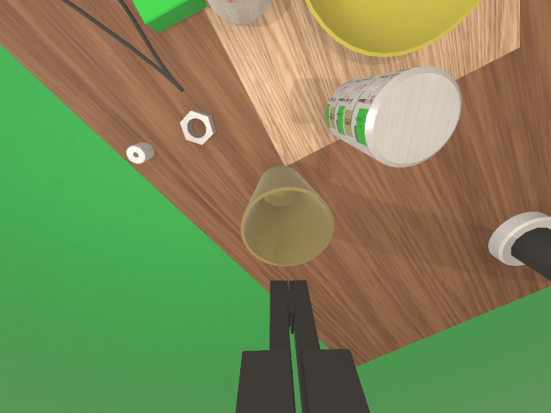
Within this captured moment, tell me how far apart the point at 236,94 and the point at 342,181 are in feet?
0.563

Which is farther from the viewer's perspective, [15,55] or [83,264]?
[83,264]

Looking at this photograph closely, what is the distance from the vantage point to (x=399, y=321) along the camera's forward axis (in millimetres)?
435

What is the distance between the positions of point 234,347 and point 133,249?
102.5 centimetres

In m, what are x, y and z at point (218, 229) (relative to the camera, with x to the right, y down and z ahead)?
(-0.085, 0.034, 0.326)

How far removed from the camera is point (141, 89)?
24.2 cm

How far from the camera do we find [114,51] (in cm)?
22.6

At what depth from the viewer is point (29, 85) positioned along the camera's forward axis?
84.8cm

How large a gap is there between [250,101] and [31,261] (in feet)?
5.547

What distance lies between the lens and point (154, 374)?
5.728 feet

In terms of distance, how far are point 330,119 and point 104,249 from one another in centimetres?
141.7

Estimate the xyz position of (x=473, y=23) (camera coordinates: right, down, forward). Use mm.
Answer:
(203, -188, 226)

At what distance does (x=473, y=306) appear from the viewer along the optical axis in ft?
1.390

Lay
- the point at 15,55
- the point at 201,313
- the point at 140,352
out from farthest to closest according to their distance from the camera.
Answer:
the point at 140,352
the point at 201,313
the point at 15,55

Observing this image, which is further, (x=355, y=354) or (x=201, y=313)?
(x=201, y=313)

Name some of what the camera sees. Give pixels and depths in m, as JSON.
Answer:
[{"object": "gear", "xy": [140, 152], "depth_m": 0.250}, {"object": "cup", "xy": [286, 219], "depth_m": 0.281}, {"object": "can", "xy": [397, 114], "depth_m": 0.148}, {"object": "nut", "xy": [191, 132], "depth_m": 0.255}]

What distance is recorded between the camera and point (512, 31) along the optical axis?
0.230 meters

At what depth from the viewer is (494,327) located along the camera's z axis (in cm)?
162.7
